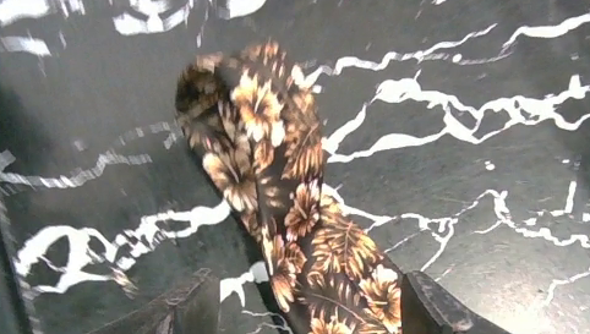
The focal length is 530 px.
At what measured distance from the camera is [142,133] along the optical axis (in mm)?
247

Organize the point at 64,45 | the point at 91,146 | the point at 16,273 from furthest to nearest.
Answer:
1. the point at 64,45
2. the point at 91,146
3. the point at 16,273

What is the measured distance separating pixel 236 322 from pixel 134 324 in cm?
11.8

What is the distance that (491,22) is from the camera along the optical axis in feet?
0.931

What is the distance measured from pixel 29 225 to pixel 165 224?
0.181 feet

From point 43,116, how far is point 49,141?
0.042 ft

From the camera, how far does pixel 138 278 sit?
0.220 m

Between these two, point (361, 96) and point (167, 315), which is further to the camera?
point (361, 96)

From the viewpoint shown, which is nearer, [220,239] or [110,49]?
[220,239]

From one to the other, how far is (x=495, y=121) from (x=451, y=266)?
79 mm

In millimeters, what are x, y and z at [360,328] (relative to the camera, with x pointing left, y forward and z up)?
(-26, 206, -65)

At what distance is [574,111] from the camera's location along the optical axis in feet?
0.863

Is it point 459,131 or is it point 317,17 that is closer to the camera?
point 459,131

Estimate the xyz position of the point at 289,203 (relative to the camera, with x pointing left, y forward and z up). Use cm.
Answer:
(0.2, 20.9, -1.5)

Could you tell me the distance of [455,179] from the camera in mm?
245

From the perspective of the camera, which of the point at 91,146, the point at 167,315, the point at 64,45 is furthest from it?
the point at 64,45

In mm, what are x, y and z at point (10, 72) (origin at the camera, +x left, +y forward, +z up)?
(130, 258, 42)

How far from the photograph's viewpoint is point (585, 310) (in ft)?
0.724

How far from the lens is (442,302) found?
0.363 ft

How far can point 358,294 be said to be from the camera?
8.40 inches

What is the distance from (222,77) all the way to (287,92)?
2.4cm

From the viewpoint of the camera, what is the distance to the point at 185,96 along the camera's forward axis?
23.1cm
